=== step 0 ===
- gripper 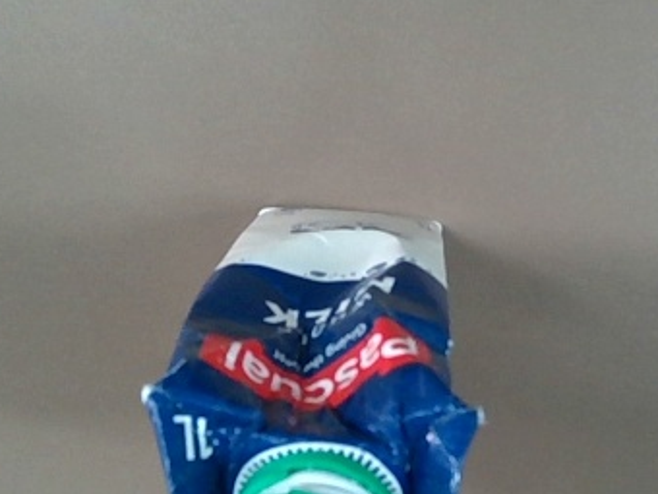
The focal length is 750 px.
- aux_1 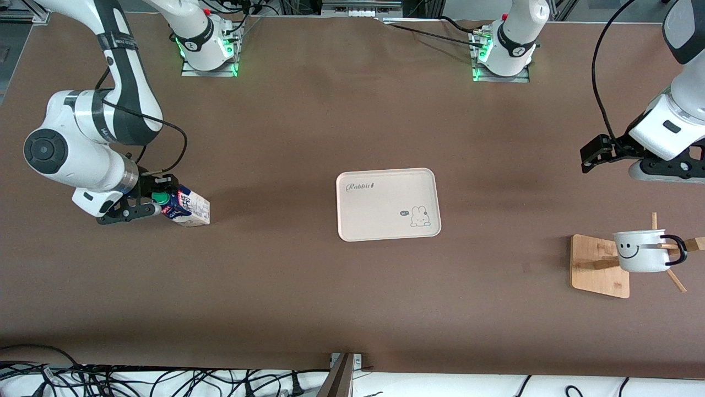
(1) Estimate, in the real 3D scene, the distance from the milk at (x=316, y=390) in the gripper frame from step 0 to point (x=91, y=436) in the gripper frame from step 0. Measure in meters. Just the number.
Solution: 0.225
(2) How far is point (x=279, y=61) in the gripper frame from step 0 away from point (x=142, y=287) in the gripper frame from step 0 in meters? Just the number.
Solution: 0.110
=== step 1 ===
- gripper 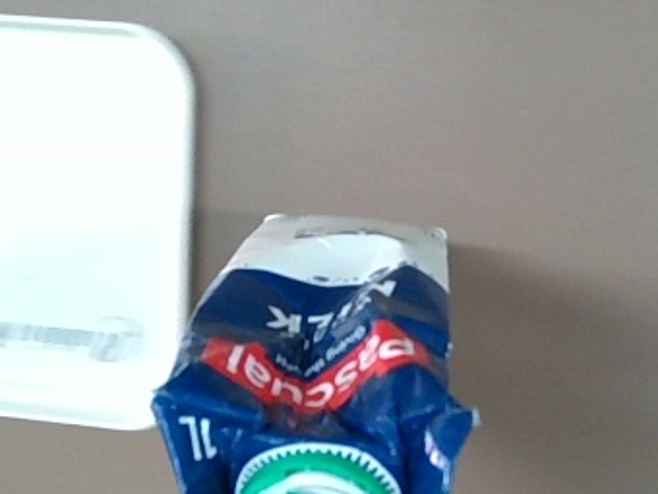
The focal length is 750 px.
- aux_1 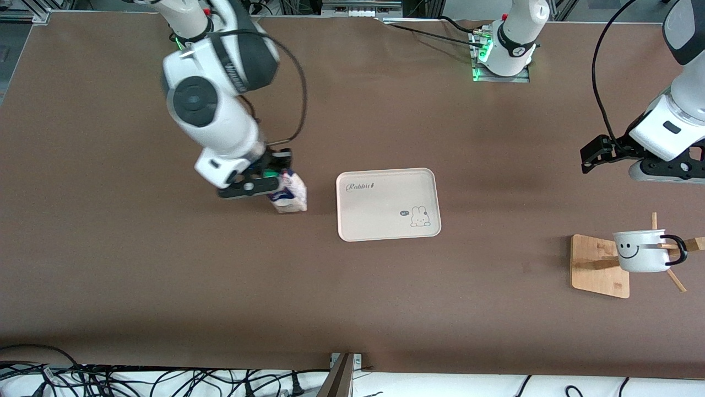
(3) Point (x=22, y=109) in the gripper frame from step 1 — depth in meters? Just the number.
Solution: 0.413
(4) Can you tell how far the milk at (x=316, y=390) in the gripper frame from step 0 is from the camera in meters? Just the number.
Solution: 0.145
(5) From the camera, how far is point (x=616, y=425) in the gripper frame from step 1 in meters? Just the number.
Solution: 0.395
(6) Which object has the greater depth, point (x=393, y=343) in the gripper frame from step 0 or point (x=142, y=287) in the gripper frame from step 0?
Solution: point (x=142, y=287) in the gripper frame from step 0
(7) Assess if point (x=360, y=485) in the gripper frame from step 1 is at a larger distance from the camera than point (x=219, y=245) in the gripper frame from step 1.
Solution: nope
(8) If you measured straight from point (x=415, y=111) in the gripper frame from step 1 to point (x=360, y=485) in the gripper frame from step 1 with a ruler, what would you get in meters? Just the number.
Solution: 0.290
